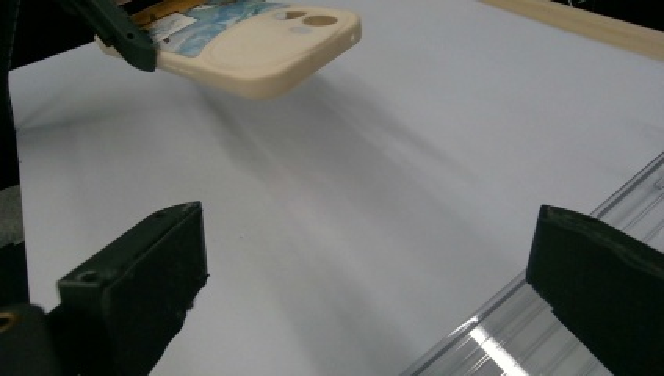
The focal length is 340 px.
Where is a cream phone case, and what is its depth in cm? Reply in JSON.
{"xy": [248, 46], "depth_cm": 16.1}
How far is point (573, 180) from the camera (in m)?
0.226
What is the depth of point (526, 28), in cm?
34.8
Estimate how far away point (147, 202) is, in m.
0.266
